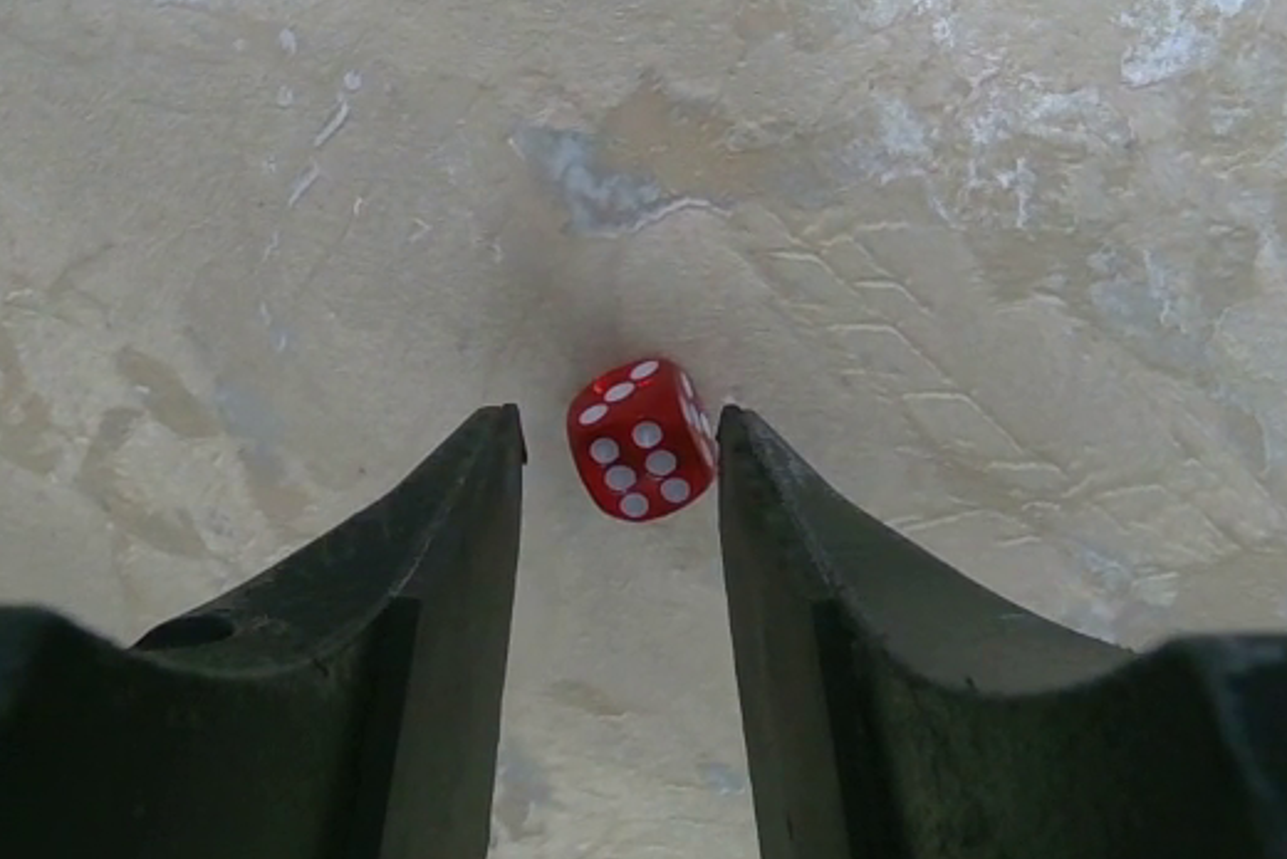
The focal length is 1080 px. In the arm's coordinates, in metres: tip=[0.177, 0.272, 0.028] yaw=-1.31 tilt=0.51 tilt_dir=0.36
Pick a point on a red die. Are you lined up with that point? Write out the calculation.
Red die: pixel (639, 424)
Where the gripper would land: (613, 483)
Offset right in the picture ≈ 0.003 m
Offset up in the picture ≈ 0.008 m
Picture right, in the arm's axes = (cos(yaw), sin(yaw)) = (cos(-1.31), sin(-1.31)) = (0.258, -0.966)
Picture up, in the arm's axes = (-sin(yaw), cos(yaw)) = (0.966, 0.258)
Move = offset right × picture right + offset up × picture up = 0.003 × (0.258, -0.966) + 0.008 × (0.966, 0.258) = (0.009, -0.001) m
New position = tip + move = (0.177, 0.272) + (0.009, -0.001) = (0.186, 0.271) m
Length of the move = √(0.009² + (-0.001)²) = 0.009 m
Lined up (within 0.02 m)? 0.009 < 0.02, so yes
